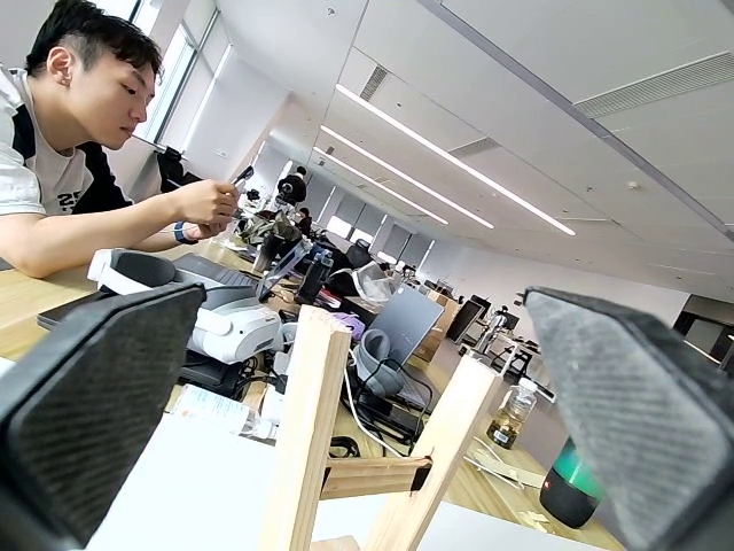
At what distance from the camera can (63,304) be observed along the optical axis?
504mm

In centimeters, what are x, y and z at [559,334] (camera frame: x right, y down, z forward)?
(4.2, 1.0, 7.6)

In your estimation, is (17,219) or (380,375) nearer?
(17,219)

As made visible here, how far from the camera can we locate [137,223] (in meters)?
0.623

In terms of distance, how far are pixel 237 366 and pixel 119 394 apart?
1.721 feet

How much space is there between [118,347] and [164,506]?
326 mm

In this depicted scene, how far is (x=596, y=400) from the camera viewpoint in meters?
0.064

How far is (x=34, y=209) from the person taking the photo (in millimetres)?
539

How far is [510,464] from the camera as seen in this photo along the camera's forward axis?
781mm

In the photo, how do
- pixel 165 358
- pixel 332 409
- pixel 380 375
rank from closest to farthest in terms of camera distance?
pixel 165 358
pixel 332 409
pixel 380 375

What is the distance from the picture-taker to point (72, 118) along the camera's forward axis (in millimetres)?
648

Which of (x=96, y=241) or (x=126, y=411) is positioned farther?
(x=96, y=241)

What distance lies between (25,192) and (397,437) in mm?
733

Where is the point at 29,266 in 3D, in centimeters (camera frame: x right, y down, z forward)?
(-52.4, -3.1, 53.8)

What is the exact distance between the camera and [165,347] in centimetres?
7.6

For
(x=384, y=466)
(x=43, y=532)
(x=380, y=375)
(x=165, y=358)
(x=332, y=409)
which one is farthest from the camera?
(x=380, y=375)

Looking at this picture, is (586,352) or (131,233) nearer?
(586,352)

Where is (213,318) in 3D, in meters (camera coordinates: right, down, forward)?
(-0.218, 0.046, 0.502)

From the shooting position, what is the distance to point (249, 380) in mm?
561

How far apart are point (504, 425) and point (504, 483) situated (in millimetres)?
227

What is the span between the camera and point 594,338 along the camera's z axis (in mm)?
66

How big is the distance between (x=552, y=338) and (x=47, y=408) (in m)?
0.092

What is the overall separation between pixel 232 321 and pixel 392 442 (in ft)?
1.145
